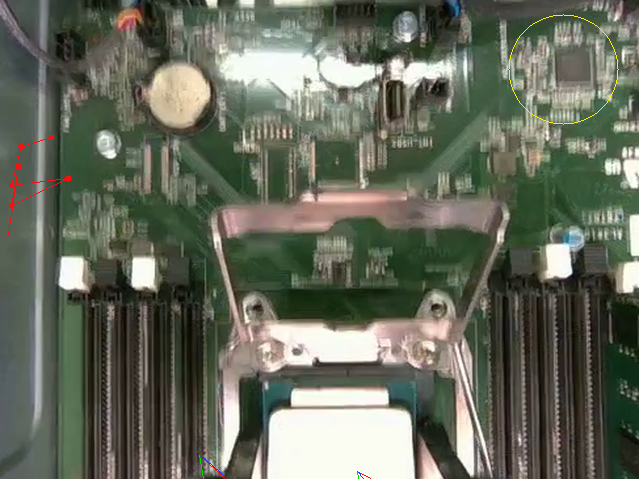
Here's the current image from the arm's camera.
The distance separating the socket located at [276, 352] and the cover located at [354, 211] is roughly 4.9 centimetres.
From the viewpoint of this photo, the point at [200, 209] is 16.1 centimetres away.
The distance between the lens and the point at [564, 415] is 15.8 centimetres.
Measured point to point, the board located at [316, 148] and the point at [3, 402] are 11.4 centimetres apart.
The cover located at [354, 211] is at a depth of 16.1 centimetres.
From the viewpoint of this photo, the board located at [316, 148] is 16.2 centimetres away.
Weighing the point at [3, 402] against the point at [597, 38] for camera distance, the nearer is the point at [3, 402].
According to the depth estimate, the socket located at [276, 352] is 15.8 centimetres from the camera.
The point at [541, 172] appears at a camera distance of 16.2 centimetres.
